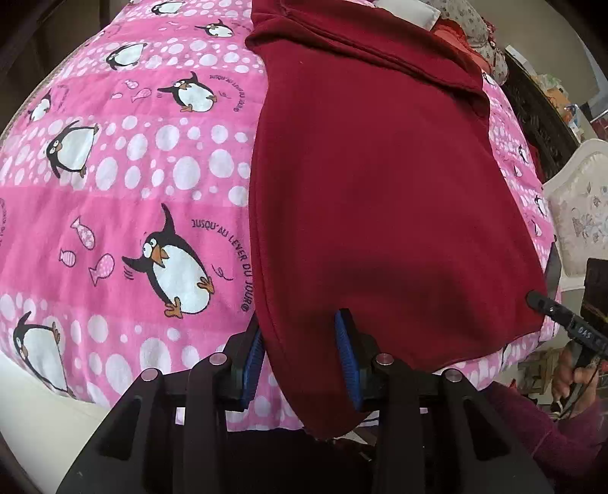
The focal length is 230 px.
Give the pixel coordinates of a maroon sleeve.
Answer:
(550, 436)

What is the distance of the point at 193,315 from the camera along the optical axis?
107 mm

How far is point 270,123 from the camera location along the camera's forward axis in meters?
0.136

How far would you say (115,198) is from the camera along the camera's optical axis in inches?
4.13

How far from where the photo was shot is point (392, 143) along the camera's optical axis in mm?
167

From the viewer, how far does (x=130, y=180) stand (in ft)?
0.363

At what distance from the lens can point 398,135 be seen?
17.2 centimetres

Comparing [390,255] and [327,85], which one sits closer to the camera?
[390,255]

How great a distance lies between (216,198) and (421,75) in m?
0.331

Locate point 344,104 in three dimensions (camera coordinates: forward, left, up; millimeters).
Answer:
(166, -34, 127)

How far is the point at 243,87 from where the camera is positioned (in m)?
0.154

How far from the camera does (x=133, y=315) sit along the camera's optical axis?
0.312ft

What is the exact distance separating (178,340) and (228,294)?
0.121 ft

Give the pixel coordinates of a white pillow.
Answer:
[406,11]

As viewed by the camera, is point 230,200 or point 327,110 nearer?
point 230,200

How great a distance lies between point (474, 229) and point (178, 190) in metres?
0.235

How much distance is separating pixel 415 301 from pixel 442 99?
0.298 m

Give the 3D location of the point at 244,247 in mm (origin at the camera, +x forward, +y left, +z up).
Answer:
(125, 33, 4)

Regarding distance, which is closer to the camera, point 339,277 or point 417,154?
point 339,277

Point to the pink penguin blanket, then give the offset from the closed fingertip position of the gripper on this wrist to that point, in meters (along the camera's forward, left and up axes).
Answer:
(125, 198), offset (-0.023, 0.107, 0.069)
